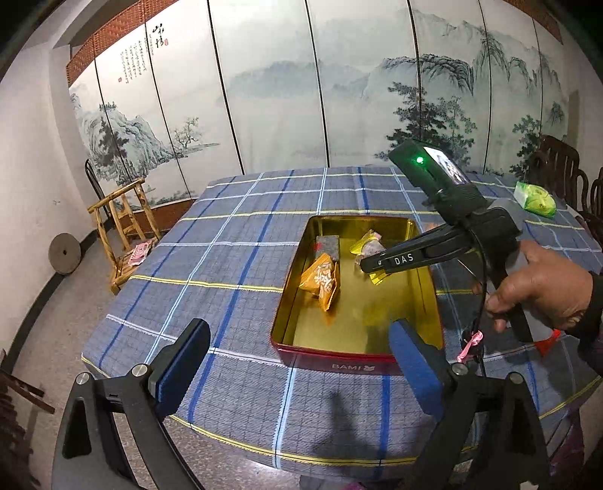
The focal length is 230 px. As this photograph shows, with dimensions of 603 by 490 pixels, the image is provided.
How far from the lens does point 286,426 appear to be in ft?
0.62

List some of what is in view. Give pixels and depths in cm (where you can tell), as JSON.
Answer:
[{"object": "gold tin tray", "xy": [430, 298], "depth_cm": 24.0}, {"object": "orange packet", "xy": [322, 277], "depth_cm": 28.8}, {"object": "wooden chair", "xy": [121, 226], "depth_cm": 103.6}, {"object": "green packet", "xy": [535, 194]}, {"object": "gold-edged snack packet", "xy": [371, 245], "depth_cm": 31.7}, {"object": "grey block", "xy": [327, 245], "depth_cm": 35.1}]

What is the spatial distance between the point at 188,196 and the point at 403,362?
1701mm

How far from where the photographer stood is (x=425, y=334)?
9.29 inches

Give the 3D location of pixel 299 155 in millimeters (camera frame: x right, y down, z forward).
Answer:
(-4, -543, 1169)

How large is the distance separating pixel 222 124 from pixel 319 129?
538mm

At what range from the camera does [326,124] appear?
1.03 meters

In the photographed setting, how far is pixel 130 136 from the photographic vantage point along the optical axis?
1152 mm

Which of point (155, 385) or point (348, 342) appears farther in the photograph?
point (348, 342)

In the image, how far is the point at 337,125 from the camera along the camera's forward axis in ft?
3.38

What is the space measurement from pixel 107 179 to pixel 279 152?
5.055 ft

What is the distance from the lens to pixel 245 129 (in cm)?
110.3

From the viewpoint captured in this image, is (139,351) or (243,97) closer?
(139,351)

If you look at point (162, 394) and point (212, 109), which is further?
point (212, 109)

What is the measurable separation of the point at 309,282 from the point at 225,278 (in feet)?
0.50

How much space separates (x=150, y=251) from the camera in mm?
1052

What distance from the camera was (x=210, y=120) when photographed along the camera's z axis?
1088mm

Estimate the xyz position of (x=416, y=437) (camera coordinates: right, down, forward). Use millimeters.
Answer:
(114, 178, 154)
